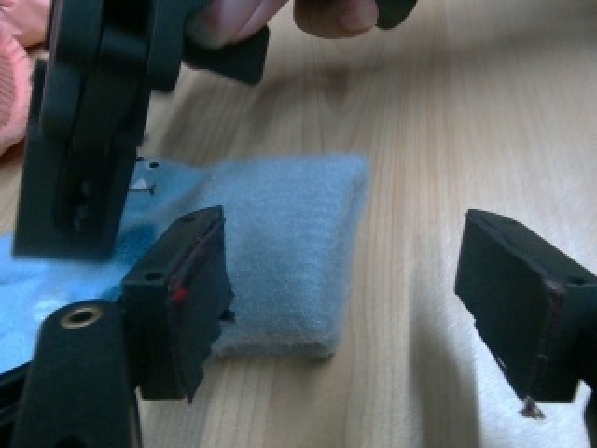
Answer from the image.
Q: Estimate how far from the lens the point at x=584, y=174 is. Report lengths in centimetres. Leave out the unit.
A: 13.7
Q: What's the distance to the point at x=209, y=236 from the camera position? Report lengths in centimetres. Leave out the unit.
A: 8.3
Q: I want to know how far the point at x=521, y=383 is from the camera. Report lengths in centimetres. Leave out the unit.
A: 7.4
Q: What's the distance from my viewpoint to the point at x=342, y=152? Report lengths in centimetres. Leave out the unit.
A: 16.2
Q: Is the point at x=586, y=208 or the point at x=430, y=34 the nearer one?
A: point at x=586, y=208
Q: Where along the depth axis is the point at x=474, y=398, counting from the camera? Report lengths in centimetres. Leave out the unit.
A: 10.5
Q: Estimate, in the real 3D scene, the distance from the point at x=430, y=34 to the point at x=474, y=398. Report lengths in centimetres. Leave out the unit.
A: 16.7
